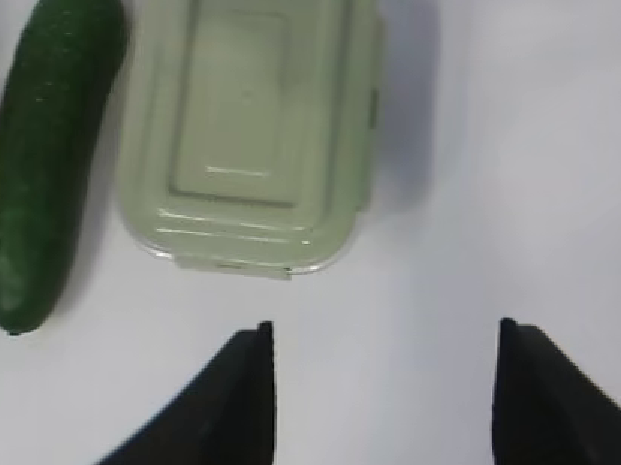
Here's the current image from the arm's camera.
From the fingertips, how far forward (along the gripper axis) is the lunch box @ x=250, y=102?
205 millimeters along the approach axis.
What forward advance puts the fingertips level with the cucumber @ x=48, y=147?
I'd say 221 millimeters.
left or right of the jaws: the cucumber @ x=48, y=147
The cucumber @ x=48, y=147? left.
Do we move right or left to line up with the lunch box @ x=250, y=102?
From what I can see, left.
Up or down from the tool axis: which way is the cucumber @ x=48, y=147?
The gripper should go down.
